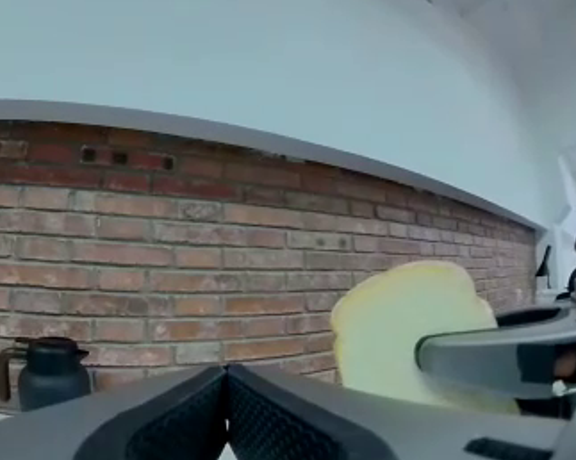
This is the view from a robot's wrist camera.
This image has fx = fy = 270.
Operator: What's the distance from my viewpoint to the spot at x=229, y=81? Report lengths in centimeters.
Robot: 56.1
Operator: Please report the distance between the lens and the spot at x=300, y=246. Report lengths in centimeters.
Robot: 76.3
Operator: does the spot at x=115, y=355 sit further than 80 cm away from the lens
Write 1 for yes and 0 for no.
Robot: 0
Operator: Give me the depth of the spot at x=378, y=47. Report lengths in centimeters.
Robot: 91.3
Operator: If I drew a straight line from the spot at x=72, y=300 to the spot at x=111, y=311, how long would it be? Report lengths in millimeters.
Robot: 91
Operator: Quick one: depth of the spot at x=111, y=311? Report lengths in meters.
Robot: 0.487
